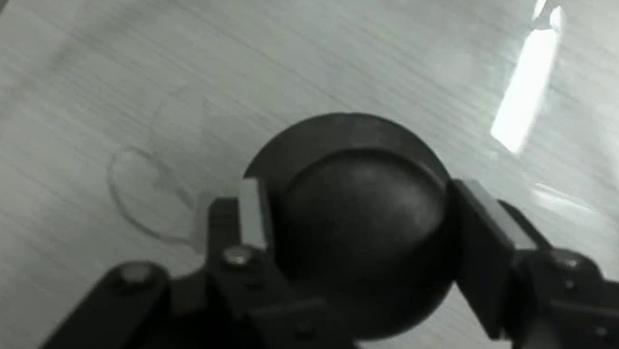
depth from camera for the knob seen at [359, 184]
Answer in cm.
15.3
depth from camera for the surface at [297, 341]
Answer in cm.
9.7
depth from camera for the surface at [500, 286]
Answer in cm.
14.2
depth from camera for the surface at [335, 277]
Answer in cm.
15.1
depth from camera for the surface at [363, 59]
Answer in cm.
24.3
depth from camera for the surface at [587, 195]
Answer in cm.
24.1
